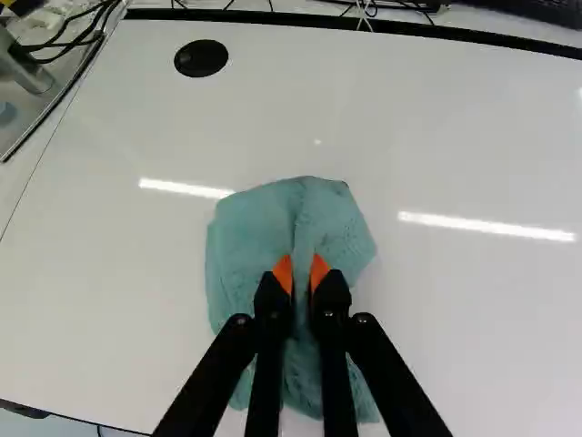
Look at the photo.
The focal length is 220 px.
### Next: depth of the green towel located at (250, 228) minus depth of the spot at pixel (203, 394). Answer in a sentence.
How much farther the green towel located at (250, 228) is than the spot at pixel (203, 394) from the camera: 98 millimeters.

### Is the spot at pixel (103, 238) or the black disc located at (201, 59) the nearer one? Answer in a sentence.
In this photo, of the spot at pixel (103, 238) and the black disc located at (201, 59), the one closer to the camera is the spot at pixel (103, 238).

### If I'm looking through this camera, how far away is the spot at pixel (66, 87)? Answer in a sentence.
Along the camera's viewing axis, the spot at pixel (66, 87) is 376 millimeters out.

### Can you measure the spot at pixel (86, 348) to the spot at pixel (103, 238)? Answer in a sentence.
From the spot at pixel (86, 348) to the spot at pixel (103, 238) it is 113 millimeters.

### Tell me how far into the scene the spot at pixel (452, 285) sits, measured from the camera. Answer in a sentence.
In this image, the depth of the spot at pixel (452, 285) is roughly 234 millimeters.

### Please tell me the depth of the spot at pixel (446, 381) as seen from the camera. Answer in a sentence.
Relative to the camera, the spot at pixel (446, 381) sits at a depth of 204 millimeters.

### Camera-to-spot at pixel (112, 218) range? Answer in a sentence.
In camera coordinates, the spot at pixel (112, 218) has a depth of 254 millimeters.

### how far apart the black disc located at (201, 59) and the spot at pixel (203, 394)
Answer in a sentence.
The estimated distance from the spot at pixel (203, 394) to the black disc located at (201, 59) is 443 millimeters.

